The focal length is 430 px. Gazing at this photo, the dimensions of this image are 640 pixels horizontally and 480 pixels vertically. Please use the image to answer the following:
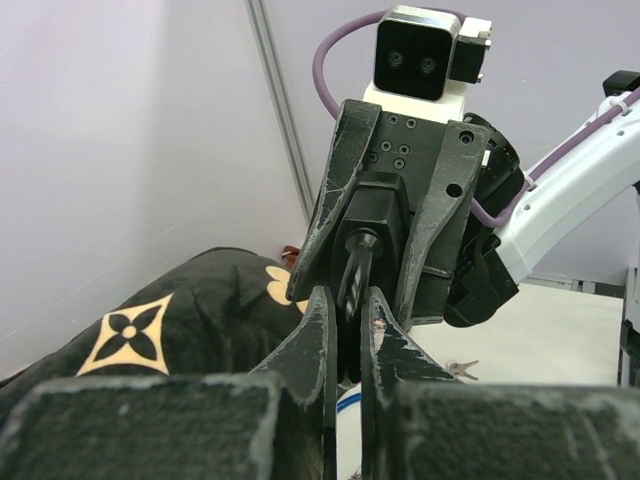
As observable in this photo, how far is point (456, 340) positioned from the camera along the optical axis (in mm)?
726

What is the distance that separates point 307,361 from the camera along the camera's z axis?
0.09 m

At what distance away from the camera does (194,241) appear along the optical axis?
87.2cm

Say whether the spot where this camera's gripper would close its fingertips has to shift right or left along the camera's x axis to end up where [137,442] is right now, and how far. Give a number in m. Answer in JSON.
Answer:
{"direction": "left", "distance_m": 0.025}

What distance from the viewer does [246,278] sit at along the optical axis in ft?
2.30

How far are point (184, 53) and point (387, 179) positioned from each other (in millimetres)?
736

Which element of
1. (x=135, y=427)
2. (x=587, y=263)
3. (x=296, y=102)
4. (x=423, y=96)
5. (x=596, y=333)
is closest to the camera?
(x=135, y=427)

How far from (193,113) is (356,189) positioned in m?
0.72

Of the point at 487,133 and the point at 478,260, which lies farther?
the point at 478,260

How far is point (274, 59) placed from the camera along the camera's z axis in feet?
3.12

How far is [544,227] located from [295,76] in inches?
29.61

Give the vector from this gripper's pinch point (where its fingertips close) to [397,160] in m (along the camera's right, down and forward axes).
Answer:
(0.027, -0.059, 0.063)

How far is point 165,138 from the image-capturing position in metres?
0.79

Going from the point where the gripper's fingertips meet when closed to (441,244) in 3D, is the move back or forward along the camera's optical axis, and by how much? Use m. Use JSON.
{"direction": "forward", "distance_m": 0.049}

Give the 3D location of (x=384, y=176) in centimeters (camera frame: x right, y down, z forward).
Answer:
(3.0, -2.9, 19.5)

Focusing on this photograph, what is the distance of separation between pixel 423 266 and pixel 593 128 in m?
0.26

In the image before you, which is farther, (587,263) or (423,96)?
(587,263)

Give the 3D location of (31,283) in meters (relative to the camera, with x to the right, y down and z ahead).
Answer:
(-0.412, 0.063, 0.655)

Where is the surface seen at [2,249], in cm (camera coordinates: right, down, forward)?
(-42.9, 1.3, 62.2)

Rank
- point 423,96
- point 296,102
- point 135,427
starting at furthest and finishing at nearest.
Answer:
point 296,102 → point 423,96 → point 135,427

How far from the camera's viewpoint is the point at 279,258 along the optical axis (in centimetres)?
108.2

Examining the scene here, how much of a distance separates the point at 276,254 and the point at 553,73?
27.55 inches

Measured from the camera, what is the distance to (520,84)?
707 millimetres

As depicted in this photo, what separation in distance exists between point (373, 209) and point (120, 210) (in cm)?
67.7

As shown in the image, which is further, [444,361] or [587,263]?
[587,263]

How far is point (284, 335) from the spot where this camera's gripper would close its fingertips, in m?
0.53

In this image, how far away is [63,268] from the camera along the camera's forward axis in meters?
0.69
